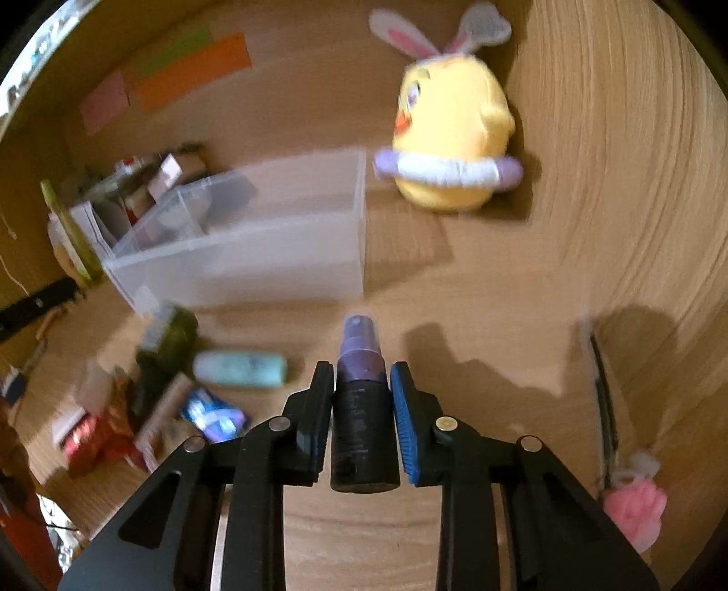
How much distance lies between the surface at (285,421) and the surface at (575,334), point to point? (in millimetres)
204 millimetres

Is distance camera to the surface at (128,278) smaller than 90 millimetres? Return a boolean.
false

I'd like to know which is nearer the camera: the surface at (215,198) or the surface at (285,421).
the surface at (285,421)

